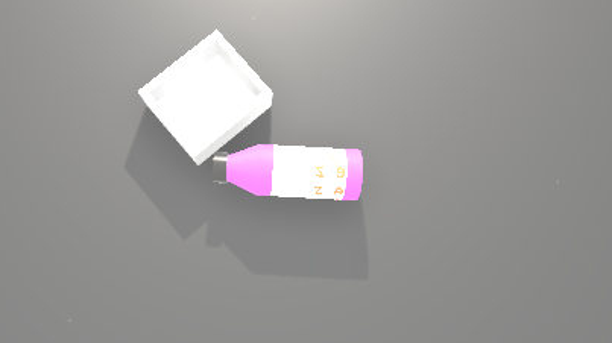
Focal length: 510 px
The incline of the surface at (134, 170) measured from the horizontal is 0 deg.
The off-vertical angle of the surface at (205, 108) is 90 deg.
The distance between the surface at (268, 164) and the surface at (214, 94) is 0.11 metres.
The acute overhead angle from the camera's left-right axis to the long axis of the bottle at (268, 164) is 2 deg.
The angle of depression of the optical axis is 78 deg.
